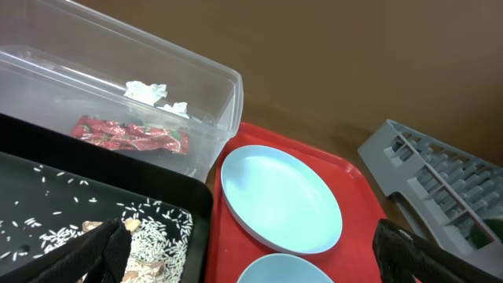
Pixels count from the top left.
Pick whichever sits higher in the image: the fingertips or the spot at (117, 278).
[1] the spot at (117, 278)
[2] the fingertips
2
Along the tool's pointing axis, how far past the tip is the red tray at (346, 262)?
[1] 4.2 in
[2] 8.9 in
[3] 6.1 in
3
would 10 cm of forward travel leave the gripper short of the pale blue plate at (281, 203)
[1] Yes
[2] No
1
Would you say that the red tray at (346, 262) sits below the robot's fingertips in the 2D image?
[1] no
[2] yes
2
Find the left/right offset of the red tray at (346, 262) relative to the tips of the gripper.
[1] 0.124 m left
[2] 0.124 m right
2
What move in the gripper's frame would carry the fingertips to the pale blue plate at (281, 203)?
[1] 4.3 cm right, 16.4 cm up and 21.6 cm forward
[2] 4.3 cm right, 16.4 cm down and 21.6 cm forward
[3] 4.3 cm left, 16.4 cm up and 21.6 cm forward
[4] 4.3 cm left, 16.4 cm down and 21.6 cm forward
2
